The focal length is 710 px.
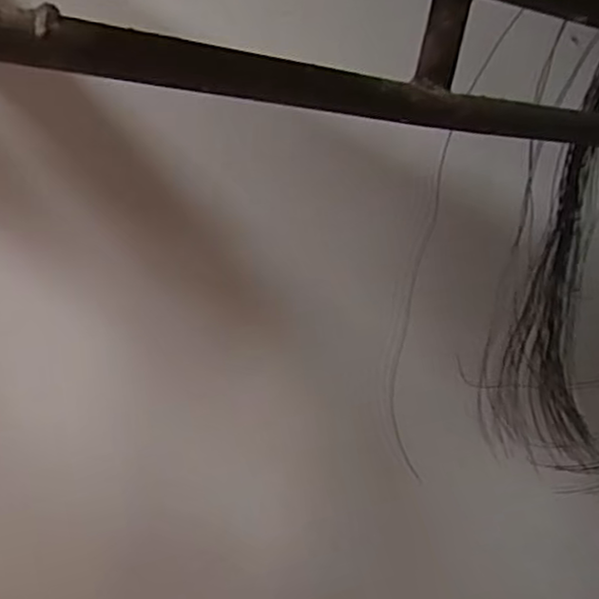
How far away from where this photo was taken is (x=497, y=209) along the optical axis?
0.57 meters

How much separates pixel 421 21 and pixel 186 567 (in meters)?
0.47

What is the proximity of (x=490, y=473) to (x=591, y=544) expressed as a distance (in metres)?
0.10

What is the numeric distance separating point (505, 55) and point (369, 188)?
14.1 centimetres

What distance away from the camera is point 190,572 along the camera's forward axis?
61.2 cm

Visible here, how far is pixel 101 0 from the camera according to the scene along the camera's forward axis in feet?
1.77

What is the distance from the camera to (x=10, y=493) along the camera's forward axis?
0.55 metres

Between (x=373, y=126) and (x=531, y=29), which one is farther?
(x=373, y=126)

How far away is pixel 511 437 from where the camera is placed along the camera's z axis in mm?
601

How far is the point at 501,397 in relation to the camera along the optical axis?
2.037 ft

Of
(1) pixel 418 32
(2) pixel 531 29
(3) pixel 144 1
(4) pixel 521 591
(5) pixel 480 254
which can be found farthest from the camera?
(4) pixel 521 591

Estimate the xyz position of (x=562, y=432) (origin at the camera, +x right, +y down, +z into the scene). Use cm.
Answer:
(22.9, 11.5, 60.6)

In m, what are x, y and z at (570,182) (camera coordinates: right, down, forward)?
(0.222, -0.096, 0.578)

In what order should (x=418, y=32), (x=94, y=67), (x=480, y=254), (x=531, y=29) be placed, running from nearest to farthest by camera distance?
(x=94, y=67) < (x=418, y=32) < (x=531, y=29) < (x=480, y=254)

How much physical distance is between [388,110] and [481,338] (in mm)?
280

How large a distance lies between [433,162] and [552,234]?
0.15 m

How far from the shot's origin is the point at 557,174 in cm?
56.7

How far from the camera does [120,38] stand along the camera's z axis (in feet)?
0.98

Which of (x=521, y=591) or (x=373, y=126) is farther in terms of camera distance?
(x=521, y=591)

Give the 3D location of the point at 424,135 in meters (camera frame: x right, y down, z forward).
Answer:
(0.089, -0.117, 0.510)

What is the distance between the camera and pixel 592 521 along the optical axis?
0.55 metres

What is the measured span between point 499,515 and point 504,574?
7.6 cm

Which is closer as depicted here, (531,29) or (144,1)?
(531,29)
